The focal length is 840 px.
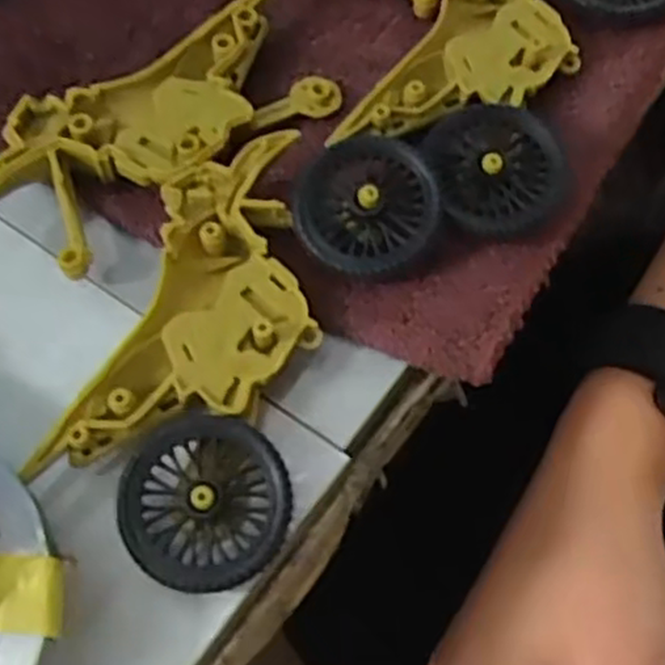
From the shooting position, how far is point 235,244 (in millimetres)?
217

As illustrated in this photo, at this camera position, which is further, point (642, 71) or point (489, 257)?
point (642, 71)

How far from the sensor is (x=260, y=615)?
0.19 meters

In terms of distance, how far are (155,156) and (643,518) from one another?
168 mm

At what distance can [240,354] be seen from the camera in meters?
0.20

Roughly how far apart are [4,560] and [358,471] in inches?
3.24

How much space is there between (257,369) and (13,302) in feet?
0.25

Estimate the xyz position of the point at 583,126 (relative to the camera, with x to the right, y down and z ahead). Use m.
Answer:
(0.070, -0.058, 0.238)

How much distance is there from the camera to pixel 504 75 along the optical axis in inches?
9.28

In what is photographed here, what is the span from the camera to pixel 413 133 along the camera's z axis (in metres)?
0.23

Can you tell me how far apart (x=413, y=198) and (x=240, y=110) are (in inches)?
2.23

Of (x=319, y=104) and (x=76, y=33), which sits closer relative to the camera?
(x=319, y=104)

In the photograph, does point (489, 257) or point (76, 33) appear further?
point (76, 33)

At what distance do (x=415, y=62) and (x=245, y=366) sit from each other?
0.331 feet

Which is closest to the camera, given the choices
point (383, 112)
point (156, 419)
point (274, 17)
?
point (156, 419)

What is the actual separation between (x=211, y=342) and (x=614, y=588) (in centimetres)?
12.9

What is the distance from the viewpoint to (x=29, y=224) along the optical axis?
23.6cm

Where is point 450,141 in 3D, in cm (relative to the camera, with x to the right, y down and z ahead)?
(3.1, -5.1, 22.5)

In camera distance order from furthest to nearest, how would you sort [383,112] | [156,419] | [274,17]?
[274,17] > [383,112] > [156,419]

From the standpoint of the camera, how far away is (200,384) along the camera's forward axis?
19.8cm

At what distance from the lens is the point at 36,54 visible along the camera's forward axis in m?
0.27

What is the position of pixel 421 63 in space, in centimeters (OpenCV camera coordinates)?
(2.5, -7.6, 23.8)

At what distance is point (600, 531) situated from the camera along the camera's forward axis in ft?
0.78
